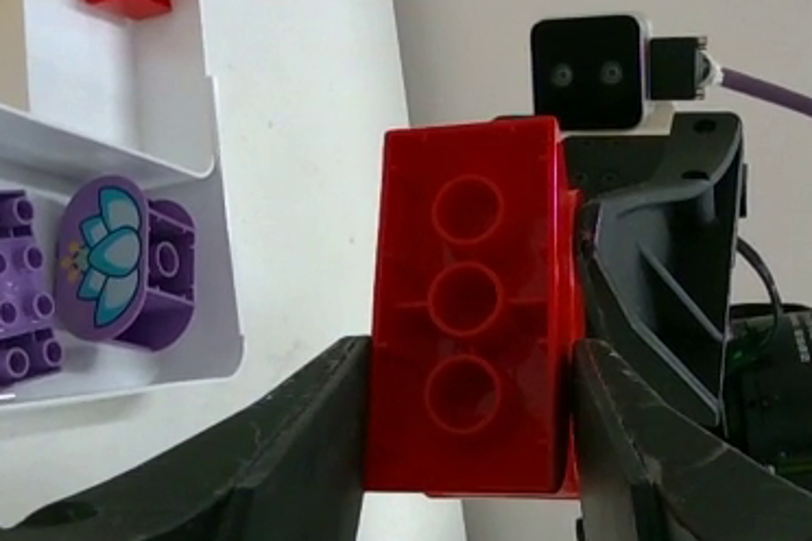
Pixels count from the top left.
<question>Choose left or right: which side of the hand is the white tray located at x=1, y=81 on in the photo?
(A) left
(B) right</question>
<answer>(A)</answer>
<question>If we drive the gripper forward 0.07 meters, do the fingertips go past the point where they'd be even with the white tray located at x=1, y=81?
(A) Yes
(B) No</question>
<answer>(B)</answer>
